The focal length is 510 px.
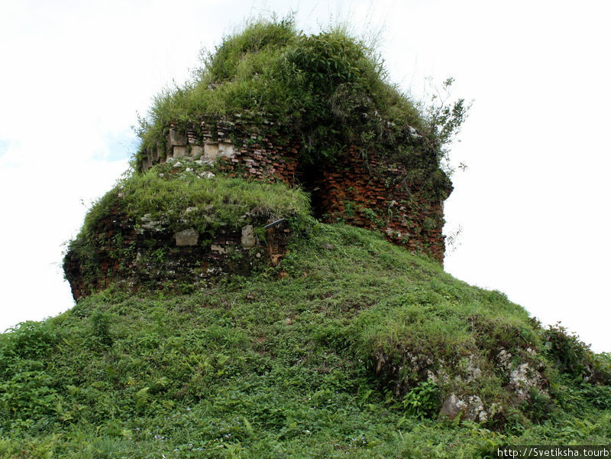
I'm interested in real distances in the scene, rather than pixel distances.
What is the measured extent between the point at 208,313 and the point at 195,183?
2826mm

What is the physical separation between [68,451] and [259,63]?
30.2 feet

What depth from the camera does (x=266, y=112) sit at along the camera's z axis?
1067 cm

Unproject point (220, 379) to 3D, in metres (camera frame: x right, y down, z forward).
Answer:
(-0.95, 1.66, 5.68)

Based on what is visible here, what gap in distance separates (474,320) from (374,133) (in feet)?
20.3

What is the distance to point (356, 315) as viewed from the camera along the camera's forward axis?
6799mm

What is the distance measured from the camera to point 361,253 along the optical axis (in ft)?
30.7

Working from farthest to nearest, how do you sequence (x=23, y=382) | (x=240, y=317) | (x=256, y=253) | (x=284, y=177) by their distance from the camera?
(x=284, y=177) > (x=256, y=253) > (x=240, y=317) > (x=23, y=382)

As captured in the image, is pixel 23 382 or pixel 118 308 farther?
pixel 118 308

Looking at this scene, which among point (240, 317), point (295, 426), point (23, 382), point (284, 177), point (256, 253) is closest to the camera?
point (295, 426)

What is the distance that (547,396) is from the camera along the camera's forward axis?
5414 millimetres

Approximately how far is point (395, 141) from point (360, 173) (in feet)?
3.56

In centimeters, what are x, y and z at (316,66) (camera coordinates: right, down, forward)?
(24, -351, 1103)

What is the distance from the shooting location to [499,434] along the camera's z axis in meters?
4.68

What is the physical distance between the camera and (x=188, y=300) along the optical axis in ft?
25.0

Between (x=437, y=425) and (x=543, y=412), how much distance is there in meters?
1.36

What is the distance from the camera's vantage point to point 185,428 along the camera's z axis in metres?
4.73

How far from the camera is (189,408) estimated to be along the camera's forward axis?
5.16 meters

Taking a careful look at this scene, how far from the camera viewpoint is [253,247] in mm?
8469

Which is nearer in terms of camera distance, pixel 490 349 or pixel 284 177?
pixel 490 349

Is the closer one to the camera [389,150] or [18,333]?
[18,333]

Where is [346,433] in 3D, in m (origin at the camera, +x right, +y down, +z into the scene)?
(0.37, 1.86, 4.70)

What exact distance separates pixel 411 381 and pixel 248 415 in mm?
1699
